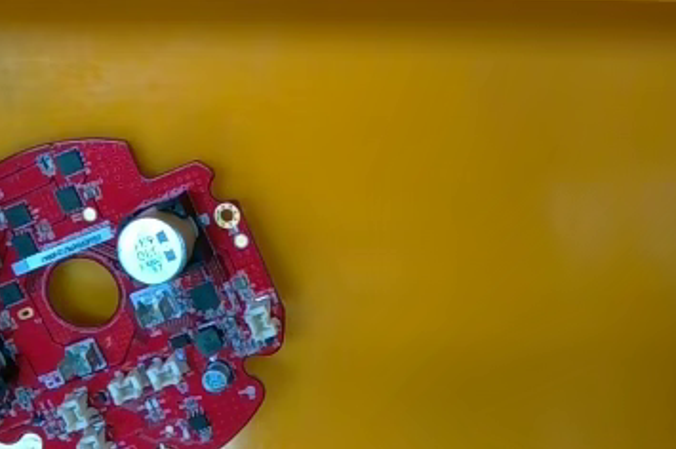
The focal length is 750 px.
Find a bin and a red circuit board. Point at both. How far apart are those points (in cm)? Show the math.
Bin: pixel (496, 78), depth ~ 17.1 cm
Red circuit board: pixel (227, 286), depth ~ 18.4 cm
Gap across the image ~ 7.9 cm
Depth gap = 18.4 - 17.1 = 1.3 cm
Distance = sqrt(gap across the image**2 + depth gap**2) = sqrt(7.9**2 + 1.3**2) = 8.0 cm
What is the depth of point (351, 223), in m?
0.187
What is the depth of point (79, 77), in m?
0.172
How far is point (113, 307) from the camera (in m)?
0.192
